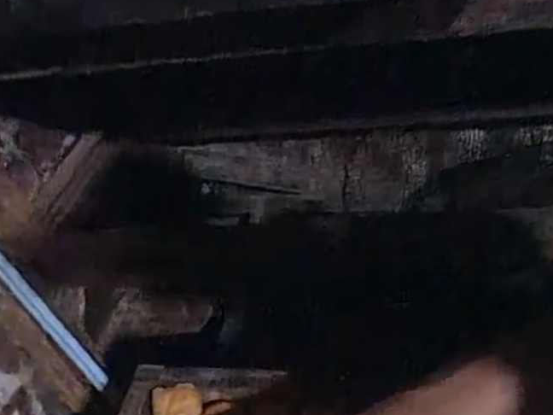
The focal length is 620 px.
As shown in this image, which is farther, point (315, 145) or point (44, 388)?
point (315, 145)

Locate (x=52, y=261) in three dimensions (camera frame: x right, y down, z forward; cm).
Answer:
(-33.7, 8.3, 94.7)

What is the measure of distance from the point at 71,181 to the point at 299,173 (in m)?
0.463

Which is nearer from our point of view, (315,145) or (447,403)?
(447,403)

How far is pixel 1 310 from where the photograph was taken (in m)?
0.885

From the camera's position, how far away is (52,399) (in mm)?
974

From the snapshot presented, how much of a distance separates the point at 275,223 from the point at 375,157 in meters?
0.401

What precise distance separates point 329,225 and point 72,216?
39.7 cm

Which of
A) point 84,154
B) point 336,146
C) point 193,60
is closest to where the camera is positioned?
point 193,60

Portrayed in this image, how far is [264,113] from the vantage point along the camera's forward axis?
48.52 inches

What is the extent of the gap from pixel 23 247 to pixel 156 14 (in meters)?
0.455

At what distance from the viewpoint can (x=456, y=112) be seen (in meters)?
1.119

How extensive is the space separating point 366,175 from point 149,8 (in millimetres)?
811

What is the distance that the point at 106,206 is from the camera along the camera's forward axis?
1050mm

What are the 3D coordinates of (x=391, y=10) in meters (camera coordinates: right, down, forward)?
(0.104, -0.176, 0.574)

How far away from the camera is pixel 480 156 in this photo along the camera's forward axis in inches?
53.17

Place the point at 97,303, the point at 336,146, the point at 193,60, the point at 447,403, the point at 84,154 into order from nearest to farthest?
1. the point at 447,403
2. the point at 193,60
3. the point at 97,303
4. the point at 84,154
5. the point at 336,146

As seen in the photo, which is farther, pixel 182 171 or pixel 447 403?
pixel 182 171

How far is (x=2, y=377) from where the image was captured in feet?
2.996

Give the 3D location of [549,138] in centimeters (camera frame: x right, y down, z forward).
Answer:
(54.6, -13.6, 123.6)

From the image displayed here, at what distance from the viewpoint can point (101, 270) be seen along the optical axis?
982 mm

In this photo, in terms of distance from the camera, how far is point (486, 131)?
130.6 cm

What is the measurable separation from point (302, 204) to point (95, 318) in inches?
20.90
